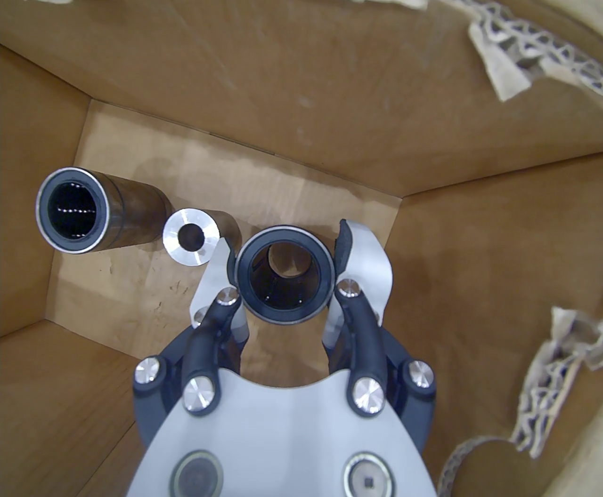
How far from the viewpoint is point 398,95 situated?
0.223ft

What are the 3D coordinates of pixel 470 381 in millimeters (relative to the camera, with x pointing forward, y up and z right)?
(76, -53, 65)

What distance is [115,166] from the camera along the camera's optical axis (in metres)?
0.189

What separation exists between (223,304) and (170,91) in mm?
122

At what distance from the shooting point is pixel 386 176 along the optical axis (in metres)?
0.148

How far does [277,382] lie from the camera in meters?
0.201

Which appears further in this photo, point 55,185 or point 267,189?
point 267,189

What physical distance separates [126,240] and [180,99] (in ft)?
0.322

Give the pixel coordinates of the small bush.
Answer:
[191, 236]

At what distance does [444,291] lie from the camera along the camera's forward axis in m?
0.106

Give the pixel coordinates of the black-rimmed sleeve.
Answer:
[286, 277]

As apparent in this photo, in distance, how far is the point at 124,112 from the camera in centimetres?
18.5

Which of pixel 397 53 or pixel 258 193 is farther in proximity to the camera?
pixel 258 193

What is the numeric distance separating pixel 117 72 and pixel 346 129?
0.428 ft

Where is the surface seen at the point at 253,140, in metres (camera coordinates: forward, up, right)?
(0.168, 0.073, -0.031)

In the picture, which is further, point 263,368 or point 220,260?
point 263,368

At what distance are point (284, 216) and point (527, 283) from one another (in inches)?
6.03

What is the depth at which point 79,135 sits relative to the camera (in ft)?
0.612

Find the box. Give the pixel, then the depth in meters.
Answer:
[282, 70], 0.075 meters

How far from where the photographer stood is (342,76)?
0.068m
